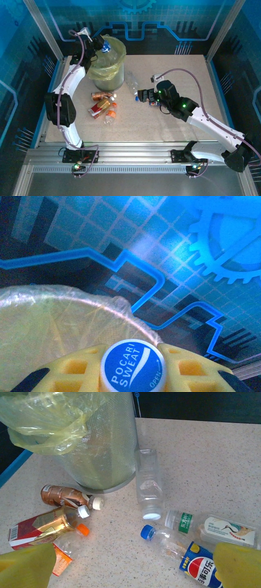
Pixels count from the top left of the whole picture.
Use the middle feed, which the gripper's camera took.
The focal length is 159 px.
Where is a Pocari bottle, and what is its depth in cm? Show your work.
Location: (133, 367)
Edge pixels: (100, 365), (164, 365)
Apparent size = 164 - 100 = 64 px
Physical size: about 2.9 cm
Depth = focal length * physical size / apparent size = 159 * 2.9 / 64 = 7.2 cm
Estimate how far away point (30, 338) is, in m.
0.163
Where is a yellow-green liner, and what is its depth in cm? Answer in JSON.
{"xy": [61, 327], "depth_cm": 17.1}
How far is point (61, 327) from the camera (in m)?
0.171
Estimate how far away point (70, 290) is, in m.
0.151
